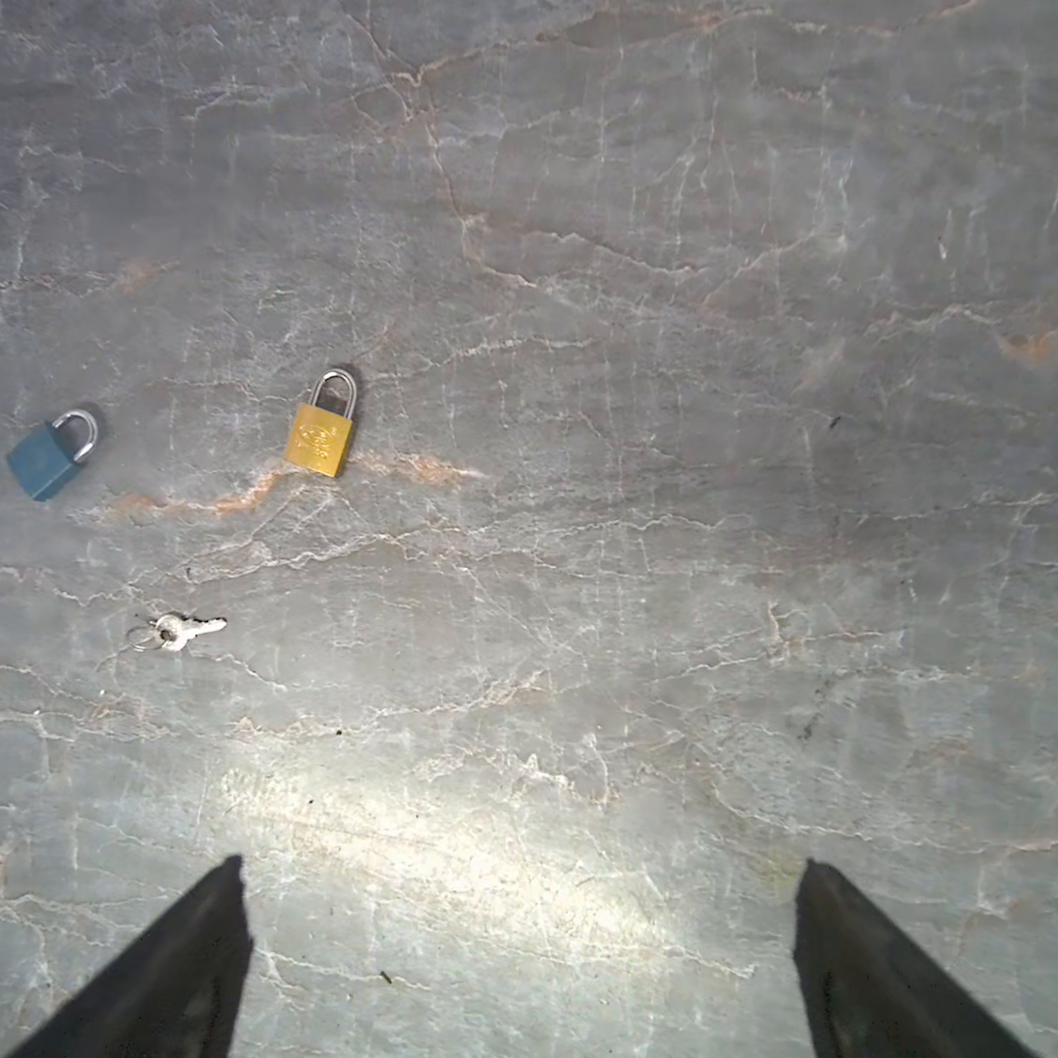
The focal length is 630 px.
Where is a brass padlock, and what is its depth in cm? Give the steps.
Position in the image: (319, 431)
Edges: (309, 467), (342, 369)
Apparent span = √((342 − 309)² + (467 − 369)²) = 103 px
Actual span ≈ 4.4 cm
Distance = focal length × actual span ÷ apparent span = 630 × 4.4 ÷ 103 = 26.9 cm
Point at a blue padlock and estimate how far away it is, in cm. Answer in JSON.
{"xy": [44, 466], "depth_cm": 28.2}
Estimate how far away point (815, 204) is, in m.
0.256
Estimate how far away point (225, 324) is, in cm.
28.5
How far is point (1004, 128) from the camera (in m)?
0.249
